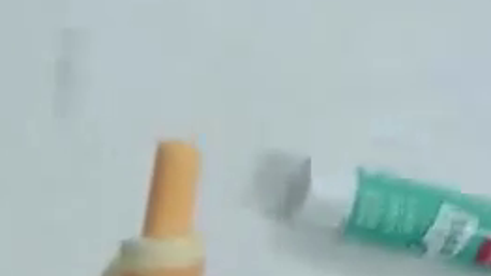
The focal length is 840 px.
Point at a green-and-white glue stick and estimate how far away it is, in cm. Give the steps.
Position in the image: (383, 209)
Edge pixels: (421, 255), (437, 186)
Size in the image = √((437 − 421)² + (255 − 186)²) = 71 px
Physical size ≈ 2.1 cm
Depth = focal length × physical size / size in the image = 840 × 2.1 / 71 = 24.8 cm
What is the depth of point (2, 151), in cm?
24.4
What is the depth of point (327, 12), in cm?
25.8
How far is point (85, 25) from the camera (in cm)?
25.0
